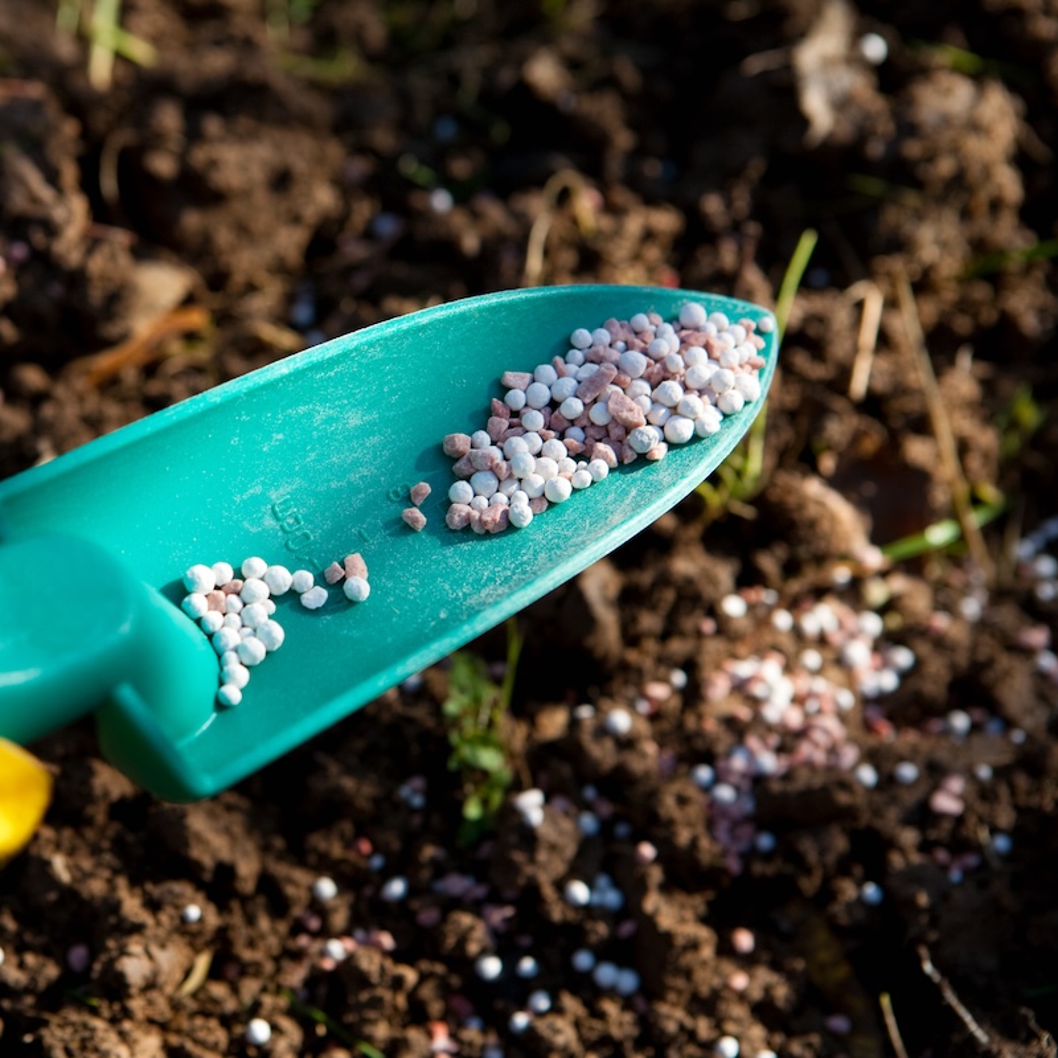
depth of the dry twig near (943, 431)
Use cm. Format: JSON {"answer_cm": 48.4}
What's the end-to-end length of the dry twig near (943, 431), in cm? Format: JSON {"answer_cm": 7.7}
How far back from the lens is the teal plastic trowel, in cm? Format: JSON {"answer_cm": 40.1}
